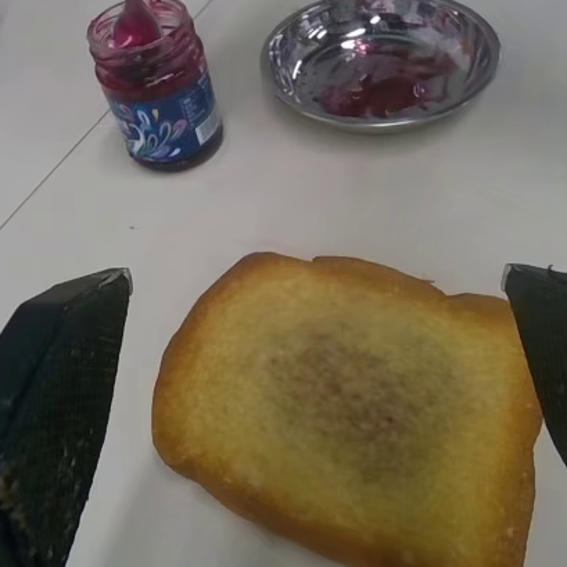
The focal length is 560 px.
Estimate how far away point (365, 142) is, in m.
0.312
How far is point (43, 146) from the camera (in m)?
0.347
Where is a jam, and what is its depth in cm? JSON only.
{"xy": [155, 85], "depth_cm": 27.0}
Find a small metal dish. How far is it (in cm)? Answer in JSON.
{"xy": [390, 60], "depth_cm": 35.1}
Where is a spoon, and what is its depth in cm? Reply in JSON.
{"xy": [137, 27], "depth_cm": 26.5}
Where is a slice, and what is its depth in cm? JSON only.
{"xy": [350, 404], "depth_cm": 20.0}
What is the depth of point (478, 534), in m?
0.169
